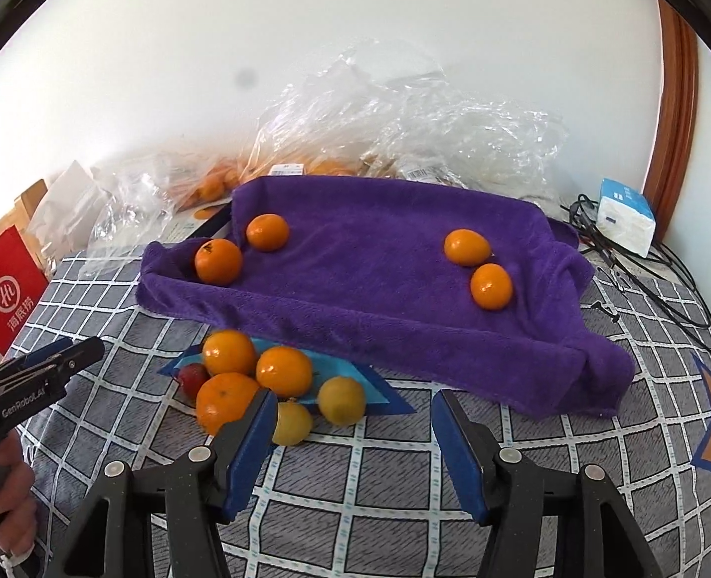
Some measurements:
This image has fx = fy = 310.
sensor-to-pixel x=303, y=422 distance:
6 inches.
pixel x=513, y=255 or pixel x=392, y=209 in front:
Pixel x=513, y=255.
more remote of pixel x=219, y=401 and pixel x=576, y=215:
Pixel x=576, y=215.
farther from camera (pixel x=383, y=328 vs pixel x=351, y=257):
Pixel x=351, y=257.
